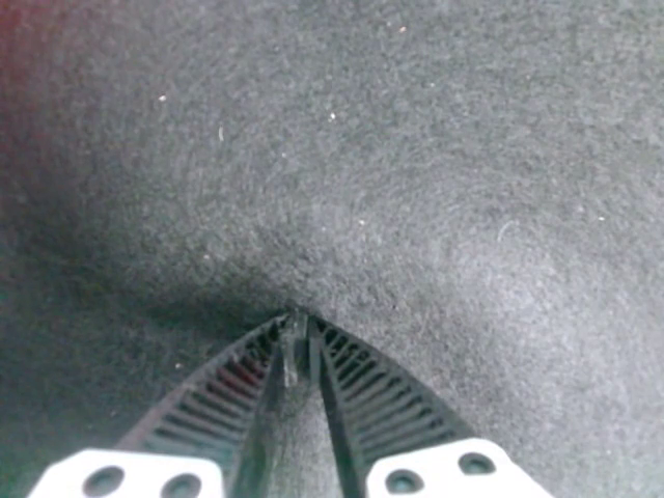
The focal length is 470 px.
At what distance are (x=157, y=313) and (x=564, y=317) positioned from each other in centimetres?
11.5

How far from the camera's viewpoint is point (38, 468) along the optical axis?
137 mm

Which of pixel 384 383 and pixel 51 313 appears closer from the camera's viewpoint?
pixel 384 383

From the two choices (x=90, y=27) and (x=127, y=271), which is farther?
(x=127, y=271)

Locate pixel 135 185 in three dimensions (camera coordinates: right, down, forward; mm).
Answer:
(-49, -15, 122)

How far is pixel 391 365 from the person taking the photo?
113 mm

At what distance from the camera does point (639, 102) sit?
4.47 inches

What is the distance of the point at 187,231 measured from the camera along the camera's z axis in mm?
124

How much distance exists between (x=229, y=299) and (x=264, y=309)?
0.010 metres

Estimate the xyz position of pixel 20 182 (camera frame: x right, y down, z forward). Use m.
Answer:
(-0.077, -0.015, 0.119)

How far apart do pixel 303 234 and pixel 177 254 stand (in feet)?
0.118

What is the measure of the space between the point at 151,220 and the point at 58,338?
0.045m

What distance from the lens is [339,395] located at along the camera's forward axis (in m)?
0.105

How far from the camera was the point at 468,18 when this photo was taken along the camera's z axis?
11.2 centimetres

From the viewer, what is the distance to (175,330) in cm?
13.8

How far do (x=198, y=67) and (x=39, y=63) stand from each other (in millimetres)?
35

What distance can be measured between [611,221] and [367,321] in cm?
6.9

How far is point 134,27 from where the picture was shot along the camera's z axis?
0.353 feet

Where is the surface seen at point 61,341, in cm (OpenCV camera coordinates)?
(-7.5, 2.8, 13.4)

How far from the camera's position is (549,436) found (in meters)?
0.141
